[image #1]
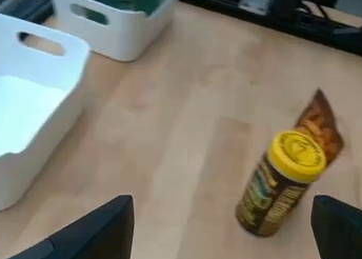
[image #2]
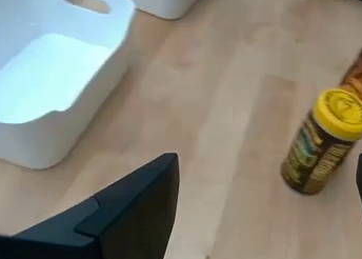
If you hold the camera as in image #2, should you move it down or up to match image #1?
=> up
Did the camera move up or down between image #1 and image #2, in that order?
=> down
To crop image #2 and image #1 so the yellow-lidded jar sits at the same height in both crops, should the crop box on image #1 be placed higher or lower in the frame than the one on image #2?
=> lower
